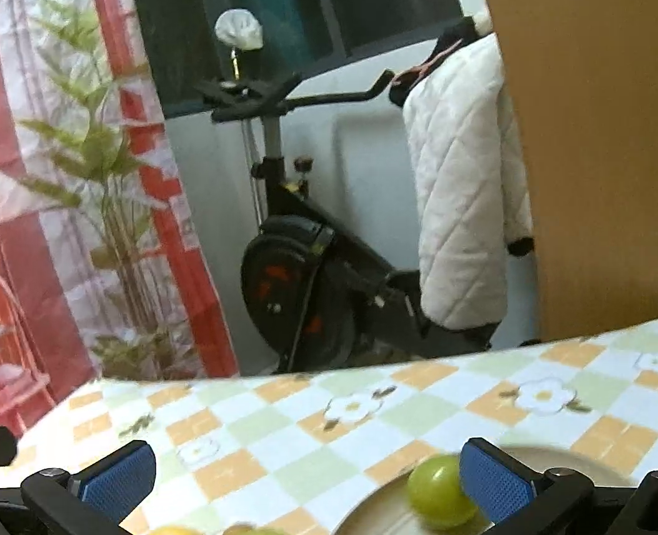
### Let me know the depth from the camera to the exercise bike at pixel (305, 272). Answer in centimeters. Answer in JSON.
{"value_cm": 130.3}

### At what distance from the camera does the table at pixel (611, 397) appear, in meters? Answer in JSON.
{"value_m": 0.333}

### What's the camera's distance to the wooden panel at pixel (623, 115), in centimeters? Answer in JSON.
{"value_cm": 44.9}

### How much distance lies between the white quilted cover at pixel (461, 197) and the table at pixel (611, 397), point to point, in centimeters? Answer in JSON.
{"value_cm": 47.2}

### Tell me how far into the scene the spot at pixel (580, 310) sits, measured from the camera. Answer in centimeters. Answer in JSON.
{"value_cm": 56.8}

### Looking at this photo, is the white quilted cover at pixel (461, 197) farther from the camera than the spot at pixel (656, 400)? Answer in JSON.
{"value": true}

